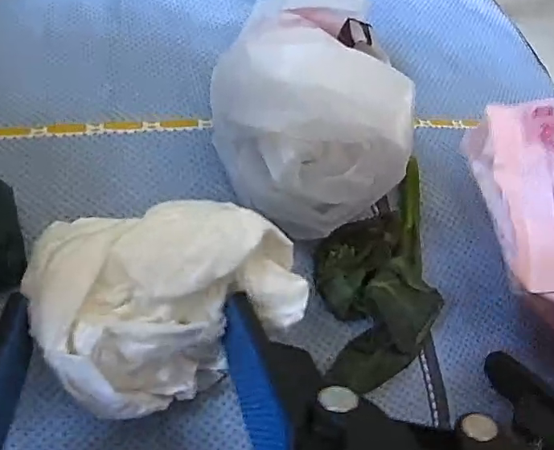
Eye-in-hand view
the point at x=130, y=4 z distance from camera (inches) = 7.8
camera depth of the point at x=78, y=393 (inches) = 4.0
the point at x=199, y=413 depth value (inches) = 5.2
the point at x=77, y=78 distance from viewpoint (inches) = 6.8
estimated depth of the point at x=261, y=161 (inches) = 5.2
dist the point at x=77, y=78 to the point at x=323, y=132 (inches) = 4.2
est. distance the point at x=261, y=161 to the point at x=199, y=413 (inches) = 2.8
